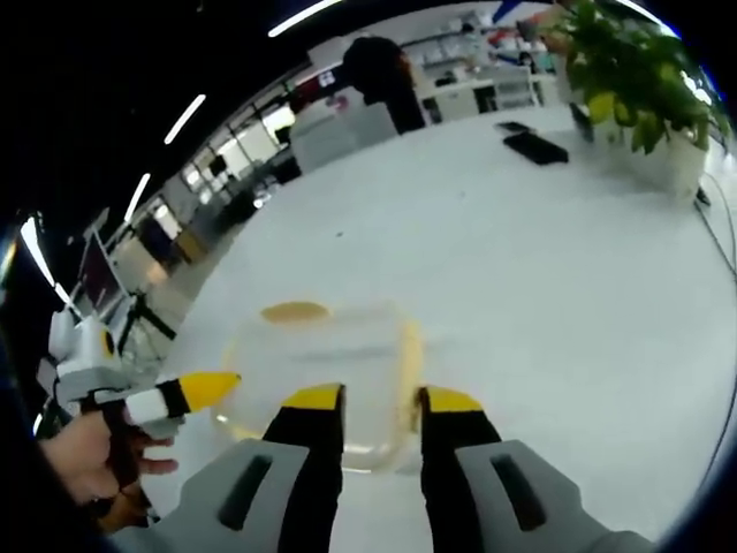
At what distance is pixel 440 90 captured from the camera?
2087 millimetres

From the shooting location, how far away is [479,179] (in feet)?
1.207

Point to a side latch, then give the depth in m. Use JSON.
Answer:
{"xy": [407, 369], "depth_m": 0.197}

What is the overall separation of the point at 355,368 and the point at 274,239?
1.455ft

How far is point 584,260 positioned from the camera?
188 mm

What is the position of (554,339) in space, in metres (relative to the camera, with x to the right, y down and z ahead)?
(0.144, 0.049, 0.159)

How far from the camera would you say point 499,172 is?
14.18 inches

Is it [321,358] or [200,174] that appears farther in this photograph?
[200,174]

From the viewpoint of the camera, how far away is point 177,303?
2.667 m

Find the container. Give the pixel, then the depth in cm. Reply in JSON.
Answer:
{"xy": [311, 351], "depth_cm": 25.3}

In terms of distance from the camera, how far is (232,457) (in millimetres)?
46

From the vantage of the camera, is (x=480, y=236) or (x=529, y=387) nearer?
(x=529, y=387)

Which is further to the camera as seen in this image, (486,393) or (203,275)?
(203,275)

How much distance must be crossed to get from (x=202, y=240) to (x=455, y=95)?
4802mm

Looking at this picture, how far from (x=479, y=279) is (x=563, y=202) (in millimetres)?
184

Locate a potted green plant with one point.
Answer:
(628,58)

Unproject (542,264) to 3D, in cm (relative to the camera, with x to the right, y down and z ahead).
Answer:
(16.8, -1.6, 21.1)

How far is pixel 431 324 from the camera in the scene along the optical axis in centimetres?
22.3

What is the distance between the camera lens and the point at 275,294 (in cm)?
37.2

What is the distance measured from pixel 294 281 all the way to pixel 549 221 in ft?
1.234
